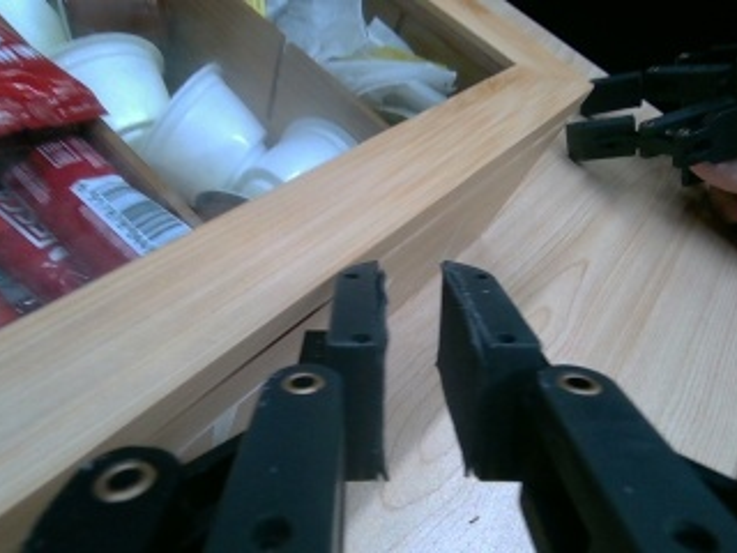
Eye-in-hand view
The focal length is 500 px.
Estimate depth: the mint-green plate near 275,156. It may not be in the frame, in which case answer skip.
skip
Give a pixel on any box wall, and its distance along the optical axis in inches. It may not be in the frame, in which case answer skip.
335,217, 4.2 inches
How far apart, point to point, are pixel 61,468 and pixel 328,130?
Estimated: 5.1 inches.
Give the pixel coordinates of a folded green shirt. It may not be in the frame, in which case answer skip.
skip
